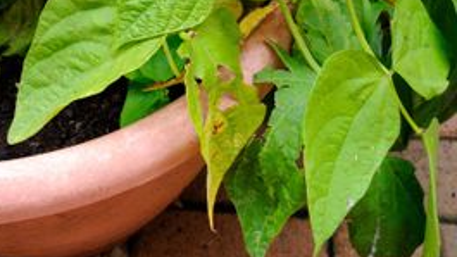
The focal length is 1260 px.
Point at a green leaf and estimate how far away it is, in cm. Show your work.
Position in the image: (345, 137)
Opposite edges: (318, 249), (364, 54)
Apparent span = √((364 - 318)² + (249 - 54)²) = 200 px
Physical span ≈ 12.5 cm
Depth = focal length × physical span / apparent span = 1260 × 12.5 / 200 = 78.8 cm
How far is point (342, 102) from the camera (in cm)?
79.5
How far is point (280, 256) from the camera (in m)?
1.193
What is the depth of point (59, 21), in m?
0.830
